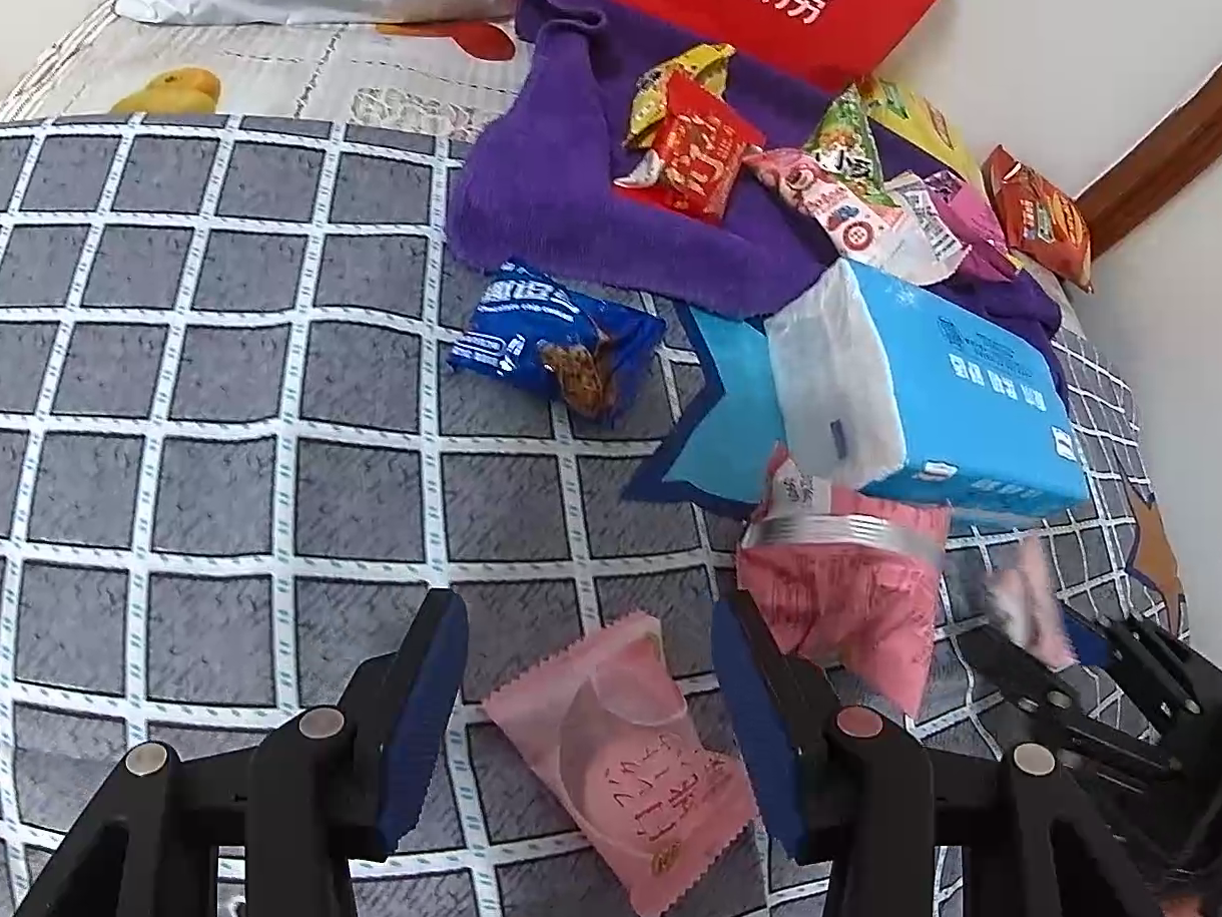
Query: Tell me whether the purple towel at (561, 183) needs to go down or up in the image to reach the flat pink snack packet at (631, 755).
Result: down
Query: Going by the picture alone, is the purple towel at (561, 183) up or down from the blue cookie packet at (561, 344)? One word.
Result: up
